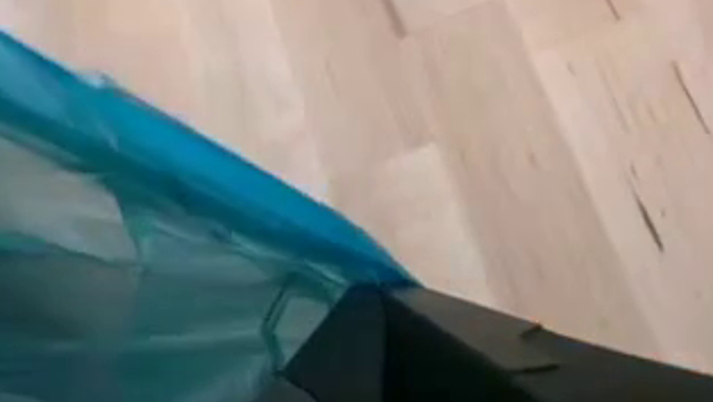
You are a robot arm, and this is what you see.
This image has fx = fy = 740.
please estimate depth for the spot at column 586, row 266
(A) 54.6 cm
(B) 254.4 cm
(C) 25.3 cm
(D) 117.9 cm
C
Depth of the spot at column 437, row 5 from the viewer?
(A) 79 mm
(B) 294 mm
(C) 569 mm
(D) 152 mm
B
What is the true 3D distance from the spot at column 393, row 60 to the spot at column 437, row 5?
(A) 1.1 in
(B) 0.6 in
A
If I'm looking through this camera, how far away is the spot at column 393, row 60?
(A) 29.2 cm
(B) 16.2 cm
A
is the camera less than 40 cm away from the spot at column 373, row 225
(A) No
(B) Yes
B
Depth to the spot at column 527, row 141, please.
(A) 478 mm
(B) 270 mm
B
